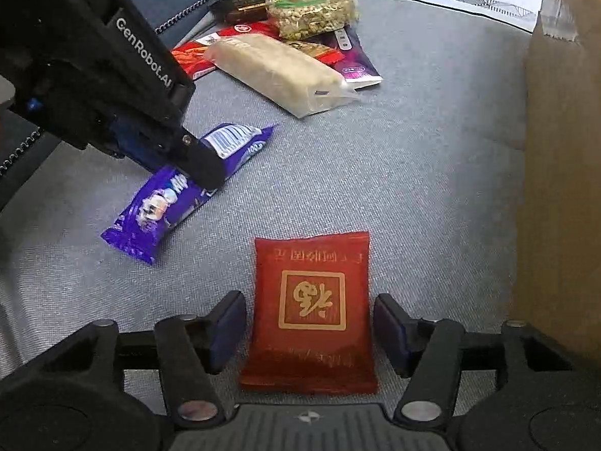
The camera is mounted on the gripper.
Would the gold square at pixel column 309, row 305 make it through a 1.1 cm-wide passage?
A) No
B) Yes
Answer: A)
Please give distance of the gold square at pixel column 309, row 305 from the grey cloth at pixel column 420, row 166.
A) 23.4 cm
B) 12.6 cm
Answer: B)
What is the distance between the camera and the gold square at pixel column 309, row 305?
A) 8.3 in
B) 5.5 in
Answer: B)
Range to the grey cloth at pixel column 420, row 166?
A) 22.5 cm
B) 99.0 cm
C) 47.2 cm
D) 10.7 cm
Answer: A)
